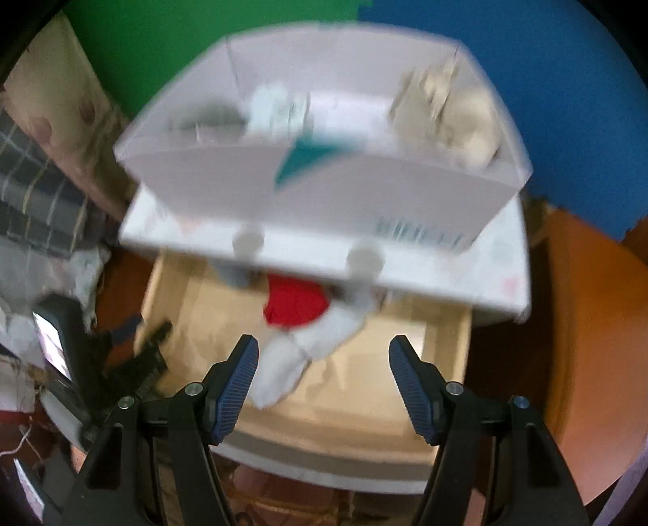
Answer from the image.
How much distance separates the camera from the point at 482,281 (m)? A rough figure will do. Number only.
0.18
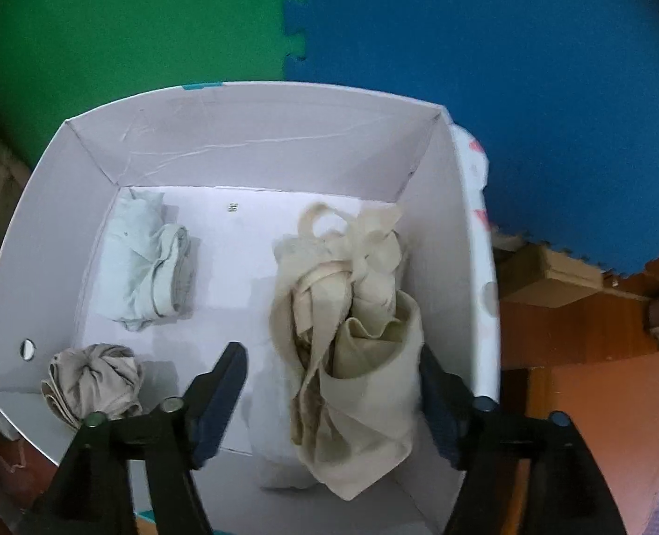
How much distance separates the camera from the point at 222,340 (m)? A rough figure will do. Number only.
0.19
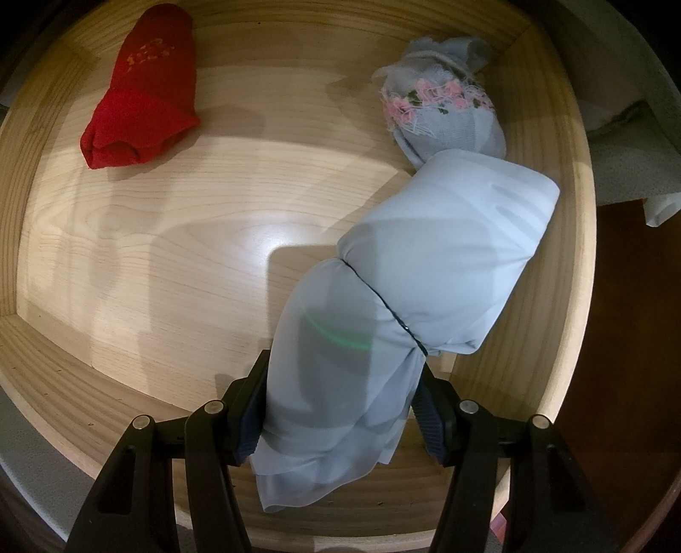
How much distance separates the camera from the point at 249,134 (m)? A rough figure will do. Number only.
0.11
